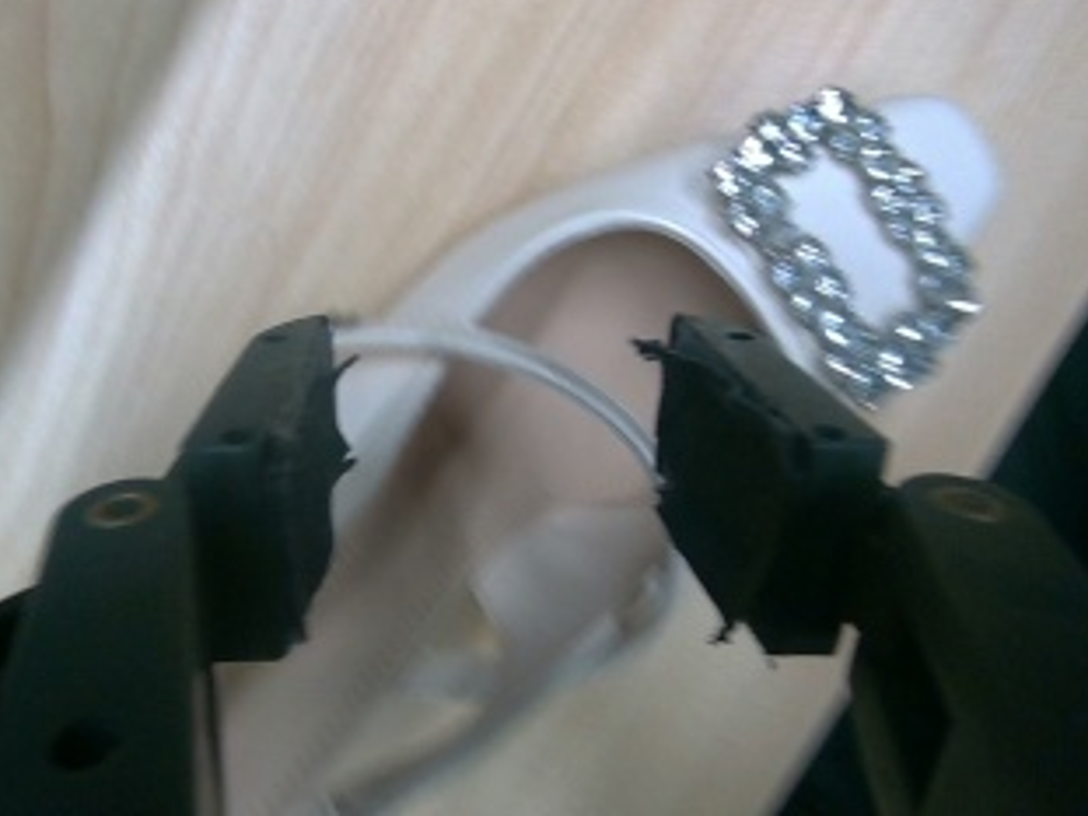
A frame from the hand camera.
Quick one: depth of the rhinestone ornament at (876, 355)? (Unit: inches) 7.4 inches.
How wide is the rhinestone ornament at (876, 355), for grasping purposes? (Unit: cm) Something like 4.4 centimeters.
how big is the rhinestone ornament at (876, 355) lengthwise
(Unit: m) That's around 0.073 meters.
